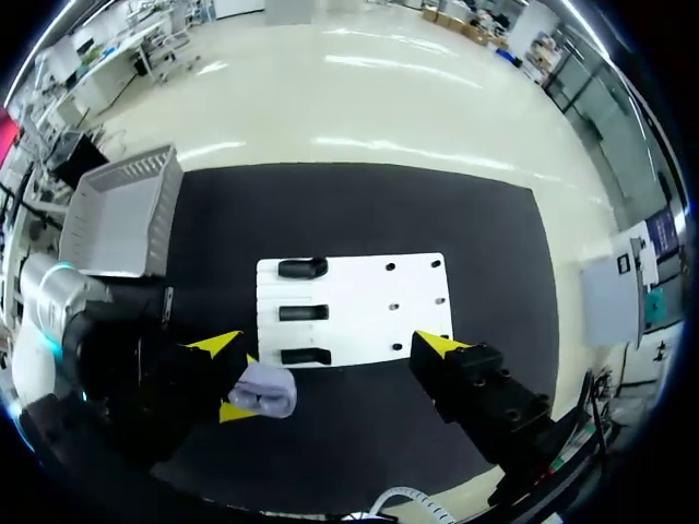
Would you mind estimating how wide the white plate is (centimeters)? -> 15.9
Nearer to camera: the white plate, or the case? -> case
